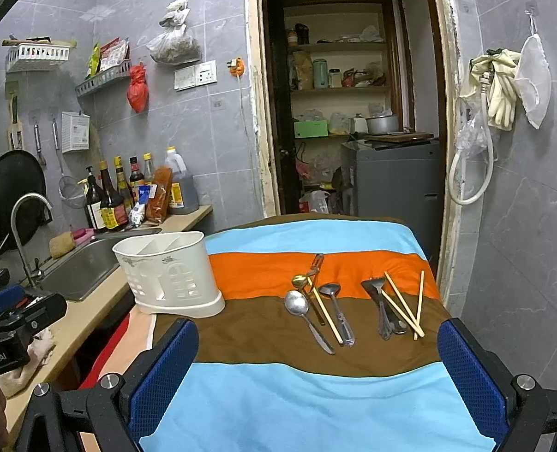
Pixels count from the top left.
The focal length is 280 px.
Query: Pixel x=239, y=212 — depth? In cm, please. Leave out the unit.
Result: 109.2
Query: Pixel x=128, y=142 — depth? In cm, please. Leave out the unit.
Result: 104.8
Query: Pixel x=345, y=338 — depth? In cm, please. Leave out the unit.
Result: 34.7
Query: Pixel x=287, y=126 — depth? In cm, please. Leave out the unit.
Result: 179.9
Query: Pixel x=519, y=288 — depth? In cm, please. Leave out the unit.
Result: 64.1
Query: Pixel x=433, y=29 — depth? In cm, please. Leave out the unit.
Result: 80.4
